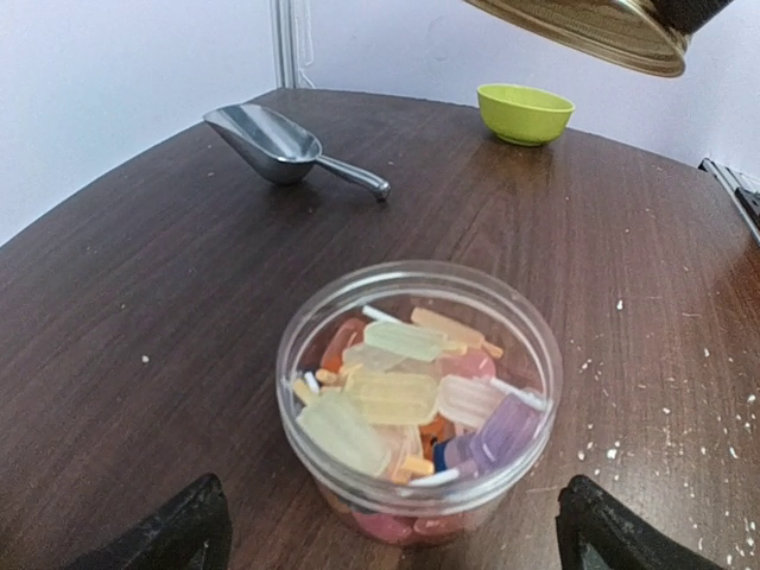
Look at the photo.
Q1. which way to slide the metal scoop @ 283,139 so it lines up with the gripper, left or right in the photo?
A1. right

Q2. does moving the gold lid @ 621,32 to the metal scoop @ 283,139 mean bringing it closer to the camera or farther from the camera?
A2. farther

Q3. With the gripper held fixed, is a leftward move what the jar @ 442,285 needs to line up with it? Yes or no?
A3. Yes.

